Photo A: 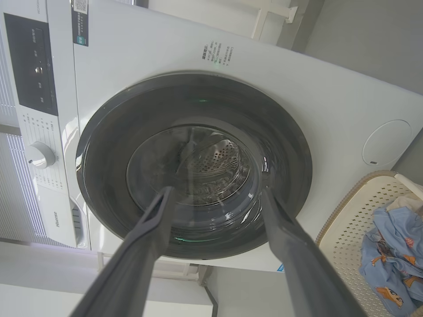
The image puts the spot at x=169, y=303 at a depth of 1.604 m.
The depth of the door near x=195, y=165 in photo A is 0.512 m.
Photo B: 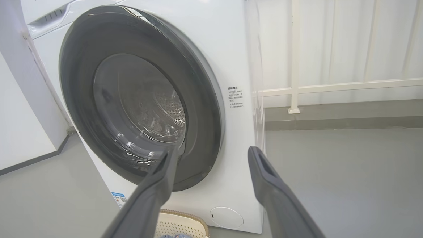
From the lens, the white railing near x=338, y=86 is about 1.157 m away.
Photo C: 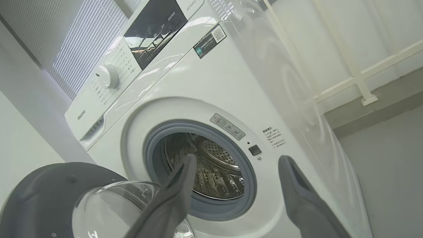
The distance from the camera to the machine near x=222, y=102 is 0.428 m.
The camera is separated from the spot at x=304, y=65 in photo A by 0.381 m.
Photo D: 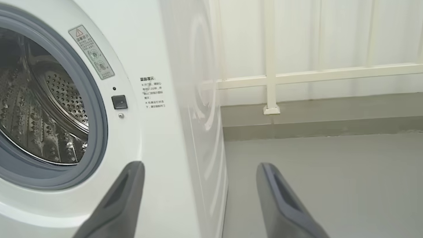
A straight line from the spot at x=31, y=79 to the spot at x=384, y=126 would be 1.296 m long.
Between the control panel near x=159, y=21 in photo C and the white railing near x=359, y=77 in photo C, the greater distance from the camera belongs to the white railing.
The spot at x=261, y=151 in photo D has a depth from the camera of 1.200 m.
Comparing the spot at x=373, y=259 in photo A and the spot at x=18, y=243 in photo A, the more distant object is the spot at x=18, y=243 in photo A.
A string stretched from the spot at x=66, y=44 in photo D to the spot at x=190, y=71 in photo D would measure 0.196 m.
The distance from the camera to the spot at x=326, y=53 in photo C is 1.183 m.
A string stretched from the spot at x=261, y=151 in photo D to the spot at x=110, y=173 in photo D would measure 0.803 m.
